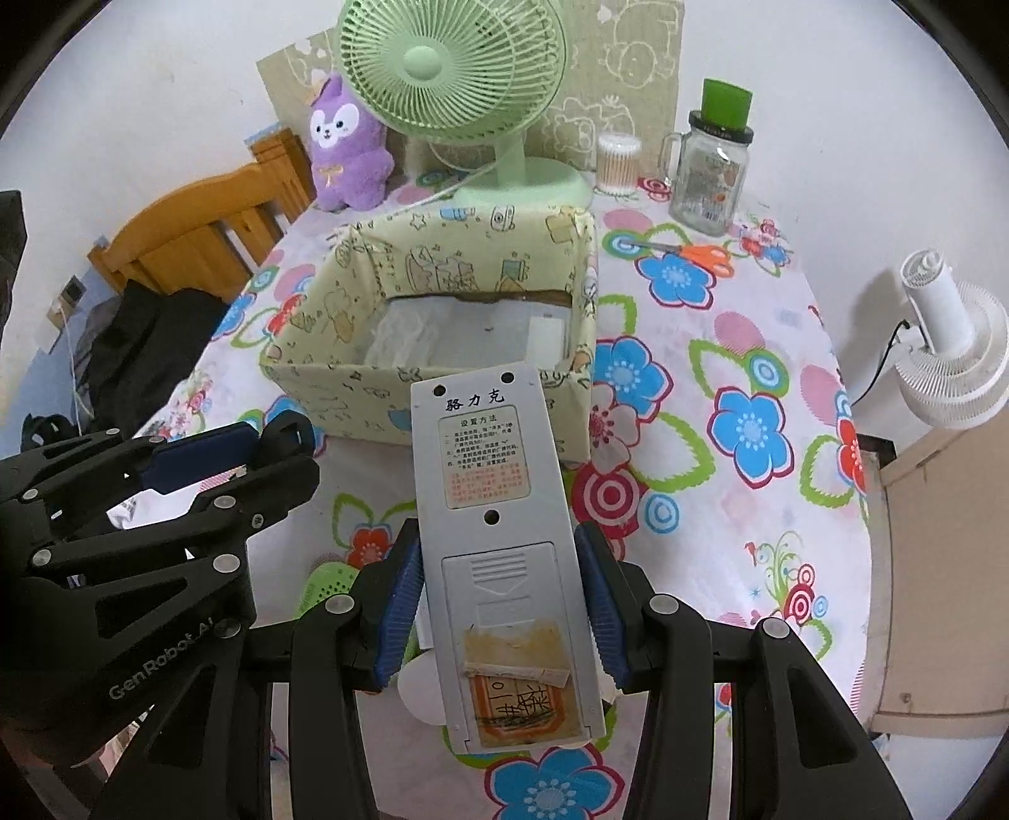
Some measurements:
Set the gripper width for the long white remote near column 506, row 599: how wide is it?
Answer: Roughly 4.2 centimetres.
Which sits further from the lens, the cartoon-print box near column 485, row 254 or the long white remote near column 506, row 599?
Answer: The cartoon-print box.
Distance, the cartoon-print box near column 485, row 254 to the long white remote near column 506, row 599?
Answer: Roughly 25.9 centimetres.
